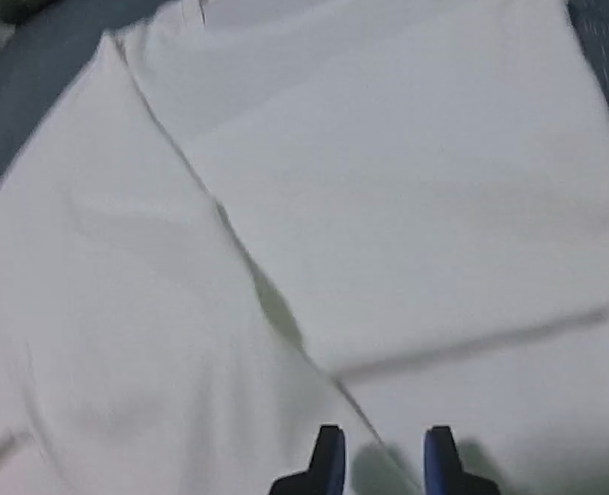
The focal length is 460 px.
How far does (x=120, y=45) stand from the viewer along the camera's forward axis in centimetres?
38.6

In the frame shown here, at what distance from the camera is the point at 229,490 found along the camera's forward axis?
0.14m

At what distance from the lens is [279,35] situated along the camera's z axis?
291 mm

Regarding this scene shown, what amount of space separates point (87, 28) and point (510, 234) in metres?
0.68

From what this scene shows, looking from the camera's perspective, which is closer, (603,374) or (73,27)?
(603,374)

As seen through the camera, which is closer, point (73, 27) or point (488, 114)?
point (488, 114)

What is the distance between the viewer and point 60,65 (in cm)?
51.7

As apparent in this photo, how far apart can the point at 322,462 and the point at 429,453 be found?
27 millimetres

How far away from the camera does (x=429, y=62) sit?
0.21 meters

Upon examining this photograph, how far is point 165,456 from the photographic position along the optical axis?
0.15 m

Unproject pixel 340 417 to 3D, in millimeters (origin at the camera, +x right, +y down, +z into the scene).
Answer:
(11, 54, 139)

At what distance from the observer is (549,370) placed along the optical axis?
12.2 centimetres

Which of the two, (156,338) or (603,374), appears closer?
(603,374)

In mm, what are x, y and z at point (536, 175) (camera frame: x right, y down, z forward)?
(84, -29, 155)

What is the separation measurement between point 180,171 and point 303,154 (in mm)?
69

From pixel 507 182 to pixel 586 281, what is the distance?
4.8 centimetres

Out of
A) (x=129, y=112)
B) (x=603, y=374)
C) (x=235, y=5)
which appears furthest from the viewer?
(x=235, y=5)

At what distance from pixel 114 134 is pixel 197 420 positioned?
21.6cm

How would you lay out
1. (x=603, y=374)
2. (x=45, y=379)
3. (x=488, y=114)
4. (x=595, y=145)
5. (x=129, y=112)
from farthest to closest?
1. (x=129, y=112)
2. (x=45, y=379)
3. (x=488, y=114)
4. (x=595, y=145)
5. (x=603, y=374)

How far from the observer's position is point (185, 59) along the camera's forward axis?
324 mm

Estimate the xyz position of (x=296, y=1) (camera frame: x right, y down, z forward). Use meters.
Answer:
(-0.013, -0.188, 0.317)

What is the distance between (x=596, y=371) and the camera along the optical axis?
0.380 feet

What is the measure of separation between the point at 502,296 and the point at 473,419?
1.62 inches
